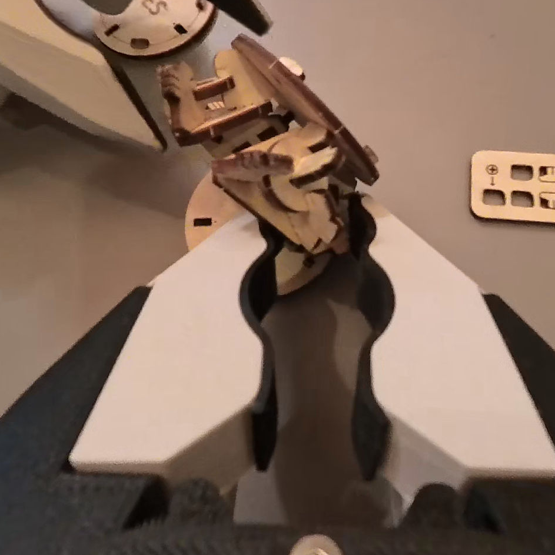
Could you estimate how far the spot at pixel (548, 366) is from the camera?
76 millimetres

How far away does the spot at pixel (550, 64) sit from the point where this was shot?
160 millimetres

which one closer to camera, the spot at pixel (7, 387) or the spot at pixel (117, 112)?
The spot at pixel (117, 112)

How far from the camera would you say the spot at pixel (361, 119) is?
168 millimetres

